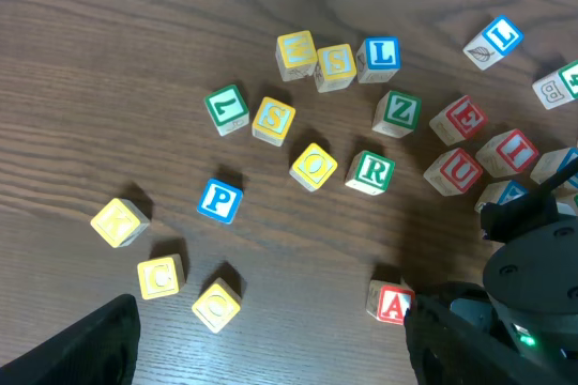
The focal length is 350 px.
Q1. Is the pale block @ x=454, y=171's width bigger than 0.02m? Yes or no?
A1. yes

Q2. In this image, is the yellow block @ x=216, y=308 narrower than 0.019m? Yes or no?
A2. no

